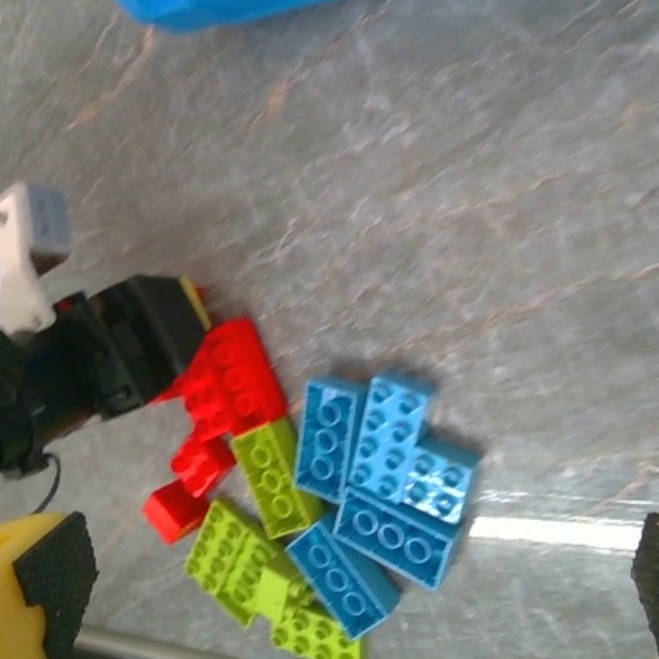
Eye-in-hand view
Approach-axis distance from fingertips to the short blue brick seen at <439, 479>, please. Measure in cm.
~17.3 centimetres

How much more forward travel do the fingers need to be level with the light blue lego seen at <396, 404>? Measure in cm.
~19.6 centimetres

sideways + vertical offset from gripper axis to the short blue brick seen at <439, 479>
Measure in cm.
Right by 4.0 centimetres; down by 14.1 centimetres

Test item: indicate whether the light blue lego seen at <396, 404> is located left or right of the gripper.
Right

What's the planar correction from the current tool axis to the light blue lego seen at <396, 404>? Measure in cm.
Right by 1.9 centimetres; down by 11.1 centimetres

